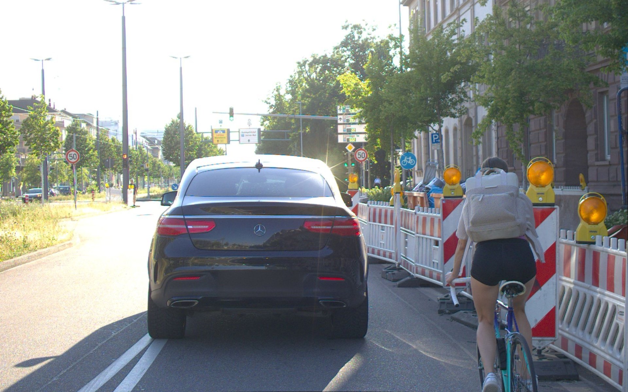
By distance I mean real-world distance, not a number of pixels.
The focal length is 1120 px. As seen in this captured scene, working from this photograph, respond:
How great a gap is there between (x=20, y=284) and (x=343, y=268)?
8.05m

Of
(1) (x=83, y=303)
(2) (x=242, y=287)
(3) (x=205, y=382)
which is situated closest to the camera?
(3) (x=205, y=382)

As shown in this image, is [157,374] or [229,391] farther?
[157,374]

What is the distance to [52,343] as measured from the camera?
10.2m

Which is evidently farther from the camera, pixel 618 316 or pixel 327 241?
pixel 327 241

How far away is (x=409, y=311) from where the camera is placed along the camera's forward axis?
42.2 feet

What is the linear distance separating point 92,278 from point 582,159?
2131cm

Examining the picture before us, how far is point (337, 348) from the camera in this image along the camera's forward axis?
977 cm

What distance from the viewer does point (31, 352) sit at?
9.80m

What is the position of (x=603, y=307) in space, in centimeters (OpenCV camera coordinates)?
(207, 81, 793)

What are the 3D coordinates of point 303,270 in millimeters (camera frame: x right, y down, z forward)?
(-73, 643, 9260)

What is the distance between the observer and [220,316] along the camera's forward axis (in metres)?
9.73

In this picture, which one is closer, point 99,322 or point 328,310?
point 328,310

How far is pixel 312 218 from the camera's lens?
372 inches

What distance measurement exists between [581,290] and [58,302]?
7.27 m

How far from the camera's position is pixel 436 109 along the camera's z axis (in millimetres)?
36357

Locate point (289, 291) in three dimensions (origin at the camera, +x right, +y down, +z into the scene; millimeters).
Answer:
(-182, 818, 9249)

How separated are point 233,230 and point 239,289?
49 cm

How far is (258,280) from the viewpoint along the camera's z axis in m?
9.29

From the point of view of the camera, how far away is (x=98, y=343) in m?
10.2

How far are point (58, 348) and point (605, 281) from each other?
485cm

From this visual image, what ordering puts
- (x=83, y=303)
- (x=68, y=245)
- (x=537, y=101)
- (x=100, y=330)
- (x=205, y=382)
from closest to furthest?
(x=205, y=382) < (x=100, y=330) < (x=83, y=303) < (x=68, y=245) < (x=537, y=101)

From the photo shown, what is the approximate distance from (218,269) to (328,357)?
4.00 feet
